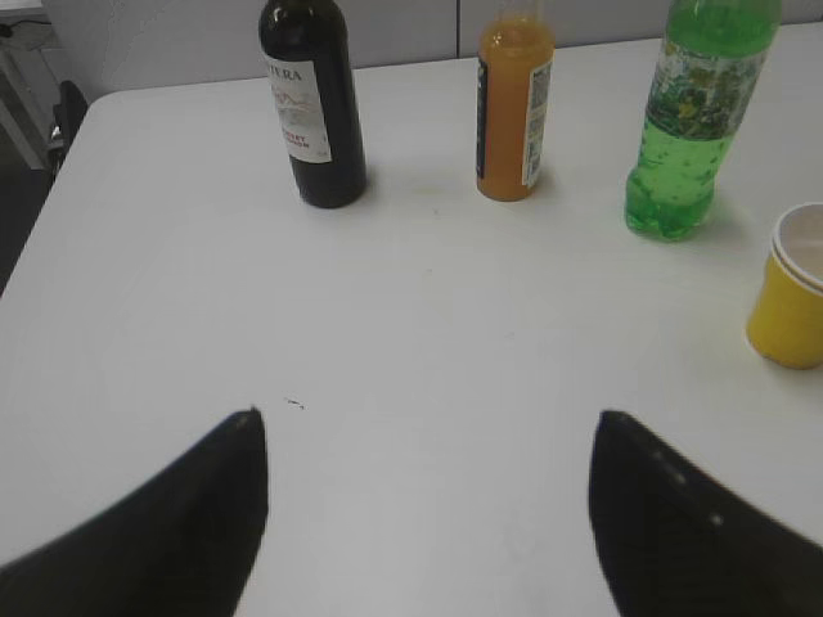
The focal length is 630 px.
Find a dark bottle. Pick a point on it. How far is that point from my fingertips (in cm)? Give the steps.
Where the fingertips would meet: at (427, 461), depth ≈ 12.0 cm
Dark bottle: at (304, 39), depth ≈ 41.8 cm
Forward = object depth − fingertip depth = 41.8 − 12.0 = 29.8 cm
Right of the fingertips ≈ -7.6 cm
Down from the fingertips ≈ -19.8 cm
Distance = √(forward² + right² + down²) = √(29.8² + (-7.6)² + (-19.8)²) = 36.6 cm
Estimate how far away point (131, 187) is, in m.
0.551
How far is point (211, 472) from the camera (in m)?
0.093
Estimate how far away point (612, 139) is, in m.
0.574
